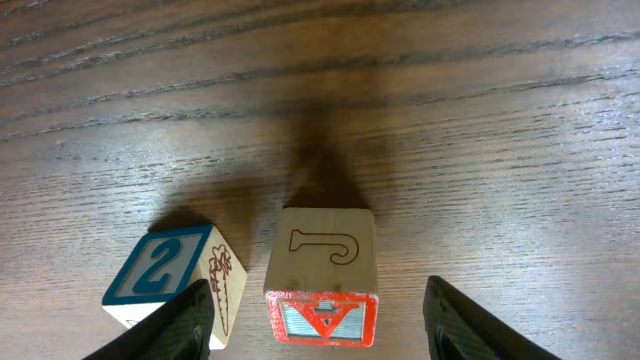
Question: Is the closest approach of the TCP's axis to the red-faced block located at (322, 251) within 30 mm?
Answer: yes

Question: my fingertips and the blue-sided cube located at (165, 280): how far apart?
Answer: 1.8 in

